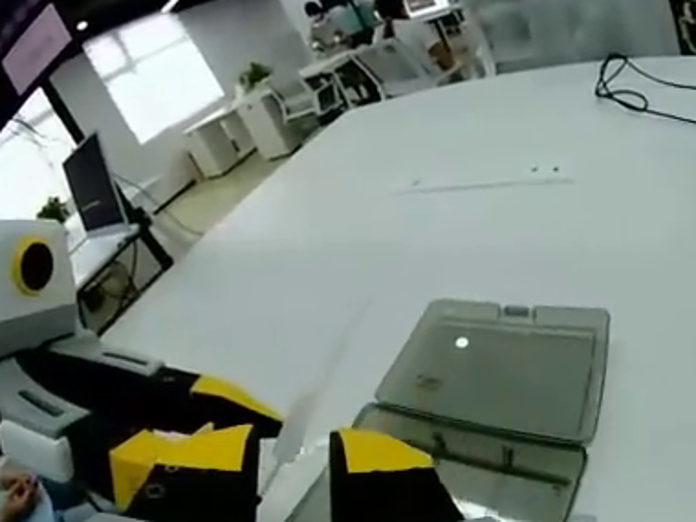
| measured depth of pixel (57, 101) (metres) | 0.71 |
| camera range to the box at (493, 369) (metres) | 0.27 |
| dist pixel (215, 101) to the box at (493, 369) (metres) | 5.63 |
